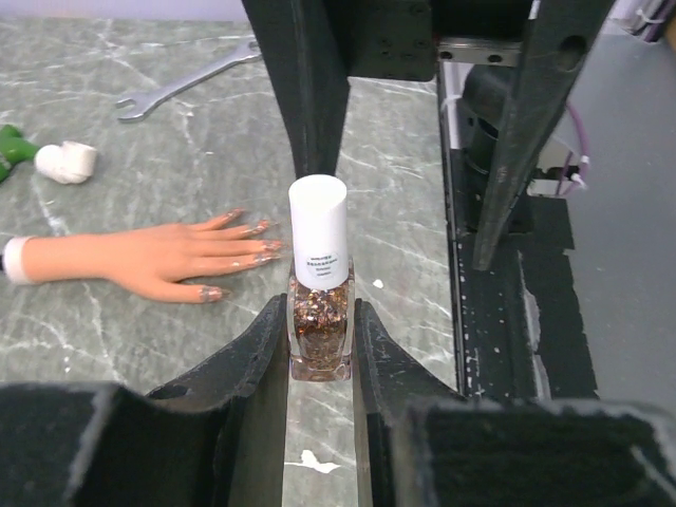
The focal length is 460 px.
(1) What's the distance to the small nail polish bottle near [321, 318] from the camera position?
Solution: That's 13.3 centimetres.
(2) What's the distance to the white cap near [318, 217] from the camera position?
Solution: That's 11.8 centimetres.
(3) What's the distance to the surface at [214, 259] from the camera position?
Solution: That's 45.5 centimetres.
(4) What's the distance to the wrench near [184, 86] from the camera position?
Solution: That's 60.9 centimetres.
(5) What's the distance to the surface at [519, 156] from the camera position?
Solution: That's 14.6 centimetres.
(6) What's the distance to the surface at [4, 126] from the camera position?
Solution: That's 55.7 centimetres.
